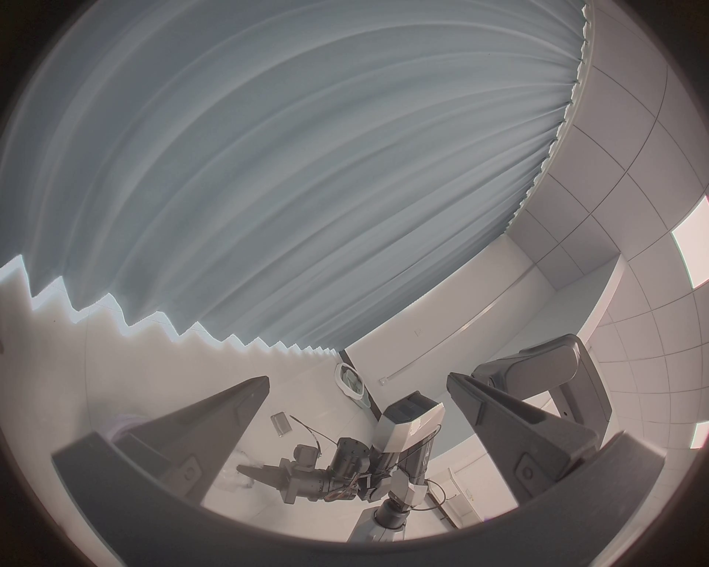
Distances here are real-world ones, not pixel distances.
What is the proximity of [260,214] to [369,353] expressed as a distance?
2112 mm

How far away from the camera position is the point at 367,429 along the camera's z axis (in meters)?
1.617

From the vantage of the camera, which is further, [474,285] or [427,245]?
[474,285]

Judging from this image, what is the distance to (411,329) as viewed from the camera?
7.228 feet

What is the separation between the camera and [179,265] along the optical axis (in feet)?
1.426

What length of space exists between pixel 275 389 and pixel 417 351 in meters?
1.666

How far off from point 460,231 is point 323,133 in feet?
4.133

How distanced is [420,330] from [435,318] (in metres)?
0.234

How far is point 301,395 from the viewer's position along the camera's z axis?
3.707 ft

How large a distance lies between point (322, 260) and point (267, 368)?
75.4 cm

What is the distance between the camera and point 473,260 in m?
2.177

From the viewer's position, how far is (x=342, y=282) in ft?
3.321

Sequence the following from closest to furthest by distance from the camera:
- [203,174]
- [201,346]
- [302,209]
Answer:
[203,174] → [302,209] → [201,346]

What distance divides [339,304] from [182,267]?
2.927 feet

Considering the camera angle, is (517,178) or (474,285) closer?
(517,178)

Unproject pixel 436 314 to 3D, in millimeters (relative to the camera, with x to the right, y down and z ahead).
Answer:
(979, 357, 2160)

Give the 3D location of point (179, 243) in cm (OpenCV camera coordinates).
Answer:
(-49.8, -11.7, 42.3)

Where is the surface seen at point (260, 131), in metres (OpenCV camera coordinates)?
(-0.211, -0.346, 0.335)

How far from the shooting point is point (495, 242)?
213.5cm

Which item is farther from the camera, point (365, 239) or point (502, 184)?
point (502, 184)

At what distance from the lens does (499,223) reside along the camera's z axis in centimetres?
167.8

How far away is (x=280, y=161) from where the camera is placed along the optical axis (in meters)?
0.393

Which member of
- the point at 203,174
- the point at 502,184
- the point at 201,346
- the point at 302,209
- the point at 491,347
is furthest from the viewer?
the point at 491,347
